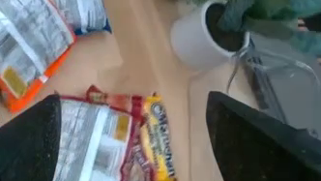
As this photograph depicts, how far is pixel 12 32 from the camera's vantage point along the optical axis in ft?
0.979

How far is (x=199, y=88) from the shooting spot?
1.685 feet

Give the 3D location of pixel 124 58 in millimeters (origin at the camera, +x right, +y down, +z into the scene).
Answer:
(-52, -45, 443)

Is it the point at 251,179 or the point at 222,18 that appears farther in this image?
the point at 222,18

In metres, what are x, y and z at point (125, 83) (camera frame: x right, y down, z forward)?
(-0.049, -0.010, 0.434)

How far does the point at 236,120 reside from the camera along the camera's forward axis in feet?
0.300

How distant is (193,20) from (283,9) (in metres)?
0.126

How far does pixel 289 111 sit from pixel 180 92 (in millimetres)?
1900

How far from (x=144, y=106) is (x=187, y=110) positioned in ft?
0.322

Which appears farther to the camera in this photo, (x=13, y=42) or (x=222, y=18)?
(x=222, y=18)

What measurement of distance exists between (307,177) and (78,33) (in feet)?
1.141

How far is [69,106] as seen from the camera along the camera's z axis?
349mm

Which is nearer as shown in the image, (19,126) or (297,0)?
(19,126)

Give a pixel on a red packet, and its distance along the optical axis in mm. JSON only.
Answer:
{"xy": [95, 166], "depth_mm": 320}

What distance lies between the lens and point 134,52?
0.456 metres

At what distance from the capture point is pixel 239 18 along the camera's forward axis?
0.453m

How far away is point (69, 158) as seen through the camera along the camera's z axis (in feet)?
1.024

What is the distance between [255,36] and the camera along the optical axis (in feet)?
1.954
